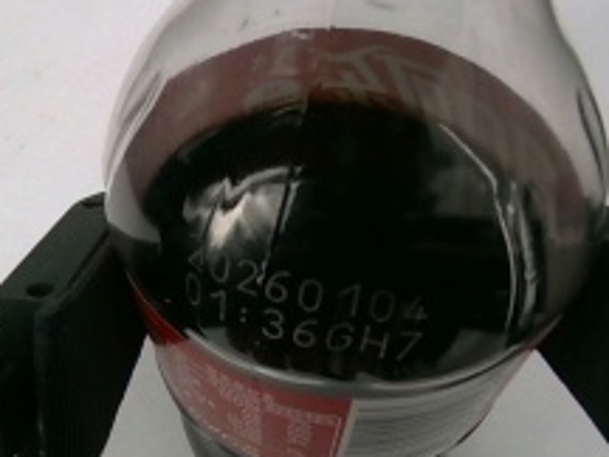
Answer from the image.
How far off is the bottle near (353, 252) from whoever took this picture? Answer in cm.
6.8 centimeters

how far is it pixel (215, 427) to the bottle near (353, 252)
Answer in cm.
3.7 centimeters

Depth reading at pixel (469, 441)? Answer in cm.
17.6 centimeters

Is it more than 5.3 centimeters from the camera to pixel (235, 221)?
yes

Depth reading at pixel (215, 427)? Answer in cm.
8.7 centimeters

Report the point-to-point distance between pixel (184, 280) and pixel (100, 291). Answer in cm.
1.7 centimeters

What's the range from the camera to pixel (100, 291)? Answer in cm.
8.3 centimeters

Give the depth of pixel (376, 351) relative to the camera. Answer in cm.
7.0 centimeters

